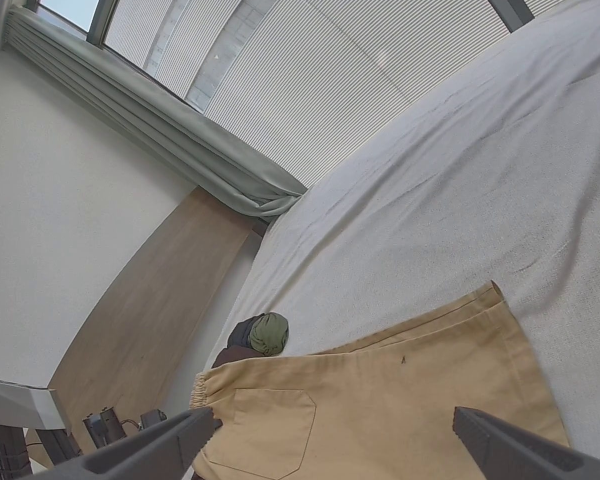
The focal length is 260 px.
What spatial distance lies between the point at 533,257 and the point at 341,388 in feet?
0.899

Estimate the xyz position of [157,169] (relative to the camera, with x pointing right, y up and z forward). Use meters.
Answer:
(-0.800, 0.407, 1.378)

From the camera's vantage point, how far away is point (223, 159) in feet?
4.351

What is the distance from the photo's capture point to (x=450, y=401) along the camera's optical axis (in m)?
0.187

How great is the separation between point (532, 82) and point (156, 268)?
136.9 cm

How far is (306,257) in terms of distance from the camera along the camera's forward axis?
70.5 cm

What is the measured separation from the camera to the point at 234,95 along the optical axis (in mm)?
1242

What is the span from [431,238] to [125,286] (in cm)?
109.6

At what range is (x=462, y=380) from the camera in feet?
0.621

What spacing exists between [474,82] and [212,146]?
1147 mm

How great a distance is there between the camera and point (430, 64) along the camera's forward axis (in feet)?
3.056

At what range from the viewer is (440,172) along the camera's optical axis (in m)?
0.453

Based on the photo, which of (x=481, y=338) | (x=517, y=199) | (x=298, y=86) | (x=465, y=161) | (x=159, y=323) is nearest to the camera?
(x=481, y=338)

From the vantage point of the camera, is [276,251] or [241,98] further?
[241,98]

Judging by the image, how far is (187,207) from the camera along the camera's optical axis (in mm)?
1329

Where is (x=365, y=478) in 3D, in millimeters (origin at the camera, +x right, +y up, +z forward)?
(59, -234, 185)

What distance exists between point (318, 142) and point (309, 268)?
0.848 m

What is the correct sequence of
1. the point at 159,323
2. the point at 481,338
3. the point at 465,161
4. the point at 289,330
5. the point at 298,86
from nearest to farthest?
1. the point at 481,338
2. the point at 465,161
3. the point at 289,330
4. the point at 159,323
5. the point at 298,86

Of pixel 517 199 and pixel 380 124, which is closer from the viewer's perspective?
pixel 517 199

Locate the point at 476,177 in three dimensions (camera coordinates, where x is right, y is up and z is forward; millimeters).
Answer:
(278, 110, 359)

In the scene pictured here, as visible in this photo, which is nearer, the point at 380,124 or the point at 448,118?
the point at 448,118

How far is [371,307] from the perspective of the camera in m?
0.380

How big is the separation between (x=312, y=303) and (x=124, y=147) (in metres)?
1.447
